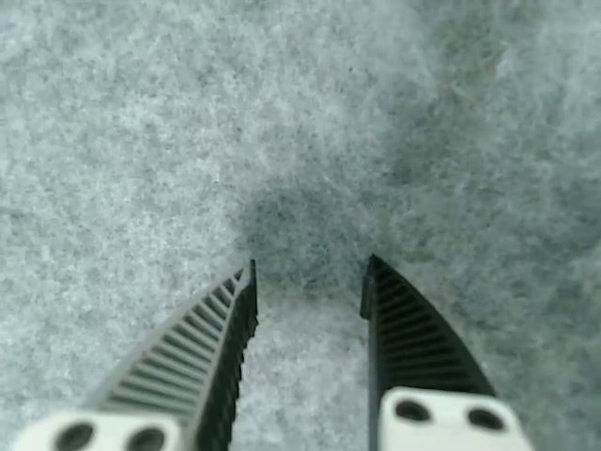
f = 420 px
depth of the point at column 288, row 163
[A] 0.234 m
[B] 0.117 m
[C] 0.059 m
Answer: B
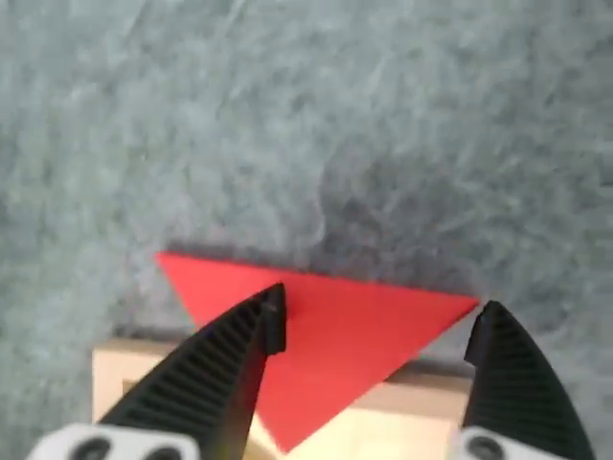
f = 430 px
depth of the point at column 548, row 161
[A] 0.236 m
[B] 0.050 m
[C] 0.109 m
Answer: C
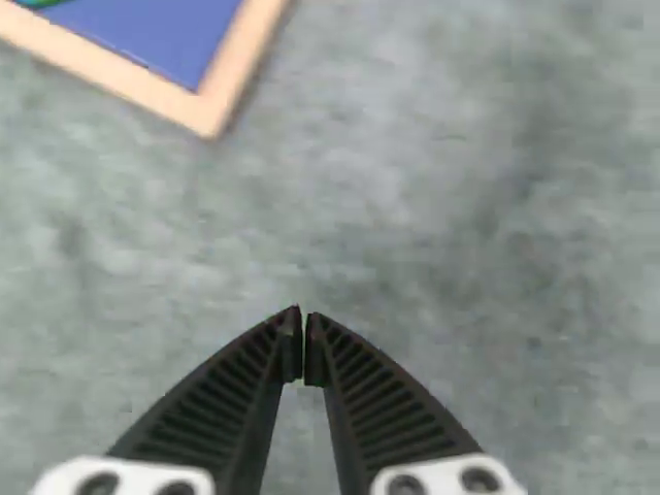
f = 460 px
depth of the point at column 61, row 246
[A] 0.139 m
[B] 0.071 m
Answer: A
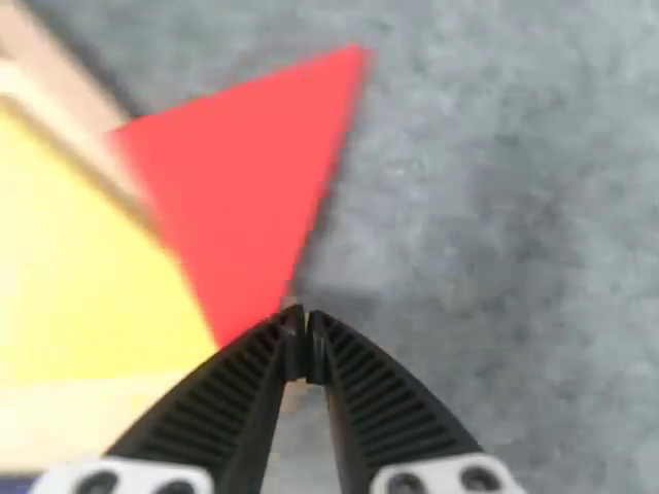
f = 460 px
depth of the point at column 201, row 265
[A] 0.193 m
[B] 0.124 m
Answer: B
